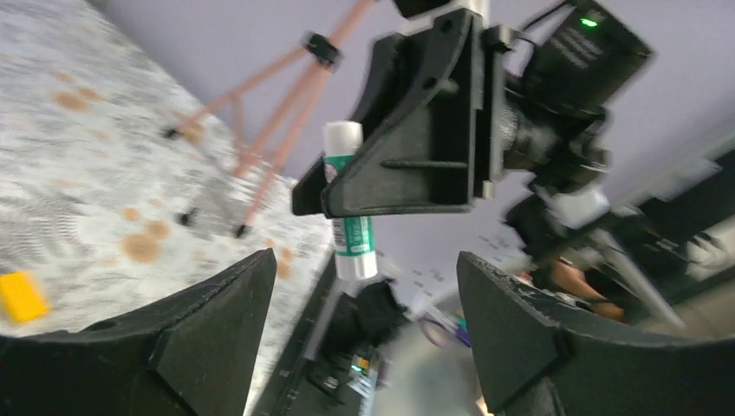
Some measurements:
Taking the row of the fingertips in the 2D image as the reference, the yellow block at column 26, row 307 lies below it.
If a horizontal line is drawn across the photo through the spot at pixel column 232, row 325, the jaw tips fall above it.
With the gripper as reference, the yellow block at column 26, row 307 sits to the left.
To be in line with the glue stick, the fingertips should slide 0.004m to the left.
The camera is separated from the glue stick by 0.175m.
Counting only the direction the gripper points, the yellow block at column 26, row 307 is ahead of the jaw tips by 0.074m.
